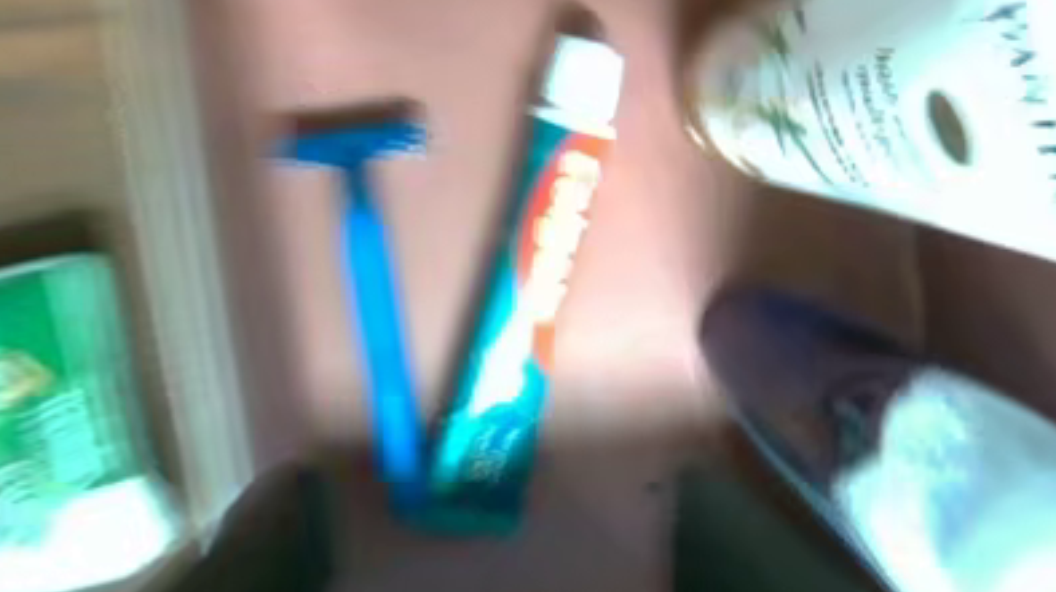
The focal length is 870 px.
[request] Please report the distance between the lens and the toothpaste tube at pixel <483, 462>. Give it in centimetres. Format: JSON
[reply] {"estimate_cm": 25.9}
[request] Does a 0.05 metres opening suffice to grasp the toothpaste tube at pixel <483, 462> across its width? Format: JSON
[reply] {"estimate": true}
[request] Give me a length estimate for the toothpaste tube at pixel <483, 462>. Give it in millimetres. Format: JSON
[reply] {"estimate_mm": 151}
